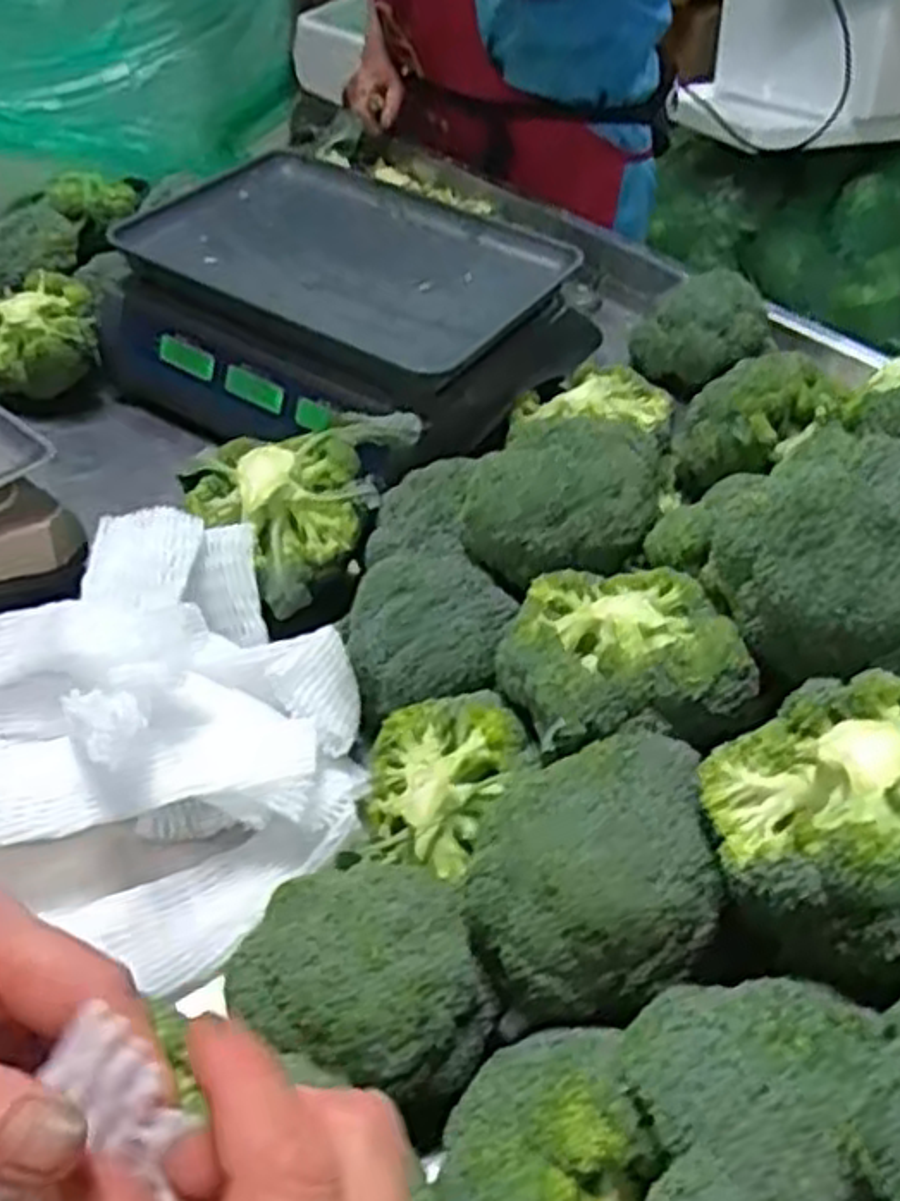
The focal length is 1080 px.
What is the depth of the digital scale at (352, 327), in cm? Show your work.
Endpoints: (111, 232), (571, 373)
Actual size: about 41.2 cm
Apparent size = sqrt((571 - 111)^2 + (373 - 232)^2) = 481 px
Depth = focal length * actual size / apparent size = 1080 * 41.2 / 481 = 92.5 cm
